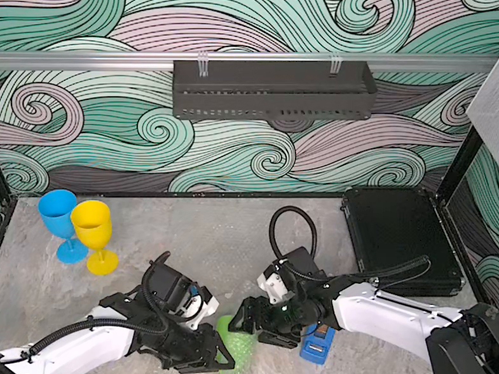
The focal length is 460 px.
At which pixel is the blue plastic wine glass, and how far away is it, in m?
(58, 206), 1.017 m
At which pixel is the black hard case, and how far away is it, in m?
(418, 256), 0.634 m
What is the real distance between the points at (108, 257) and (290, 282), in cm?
49.7
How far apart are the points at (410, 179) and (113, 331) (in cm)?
98.7
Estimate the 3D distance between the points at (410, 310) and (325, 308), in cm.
14.0
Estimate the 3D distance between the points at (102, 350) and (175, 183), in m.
0.744
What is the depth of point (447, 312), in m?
0.545
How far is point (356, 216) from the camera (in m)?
1.136
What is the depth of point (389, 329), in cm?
58.9
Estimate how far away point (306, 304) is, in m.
0.710
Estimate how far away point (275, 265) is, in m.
0.789
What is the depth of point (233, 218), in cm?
119.2
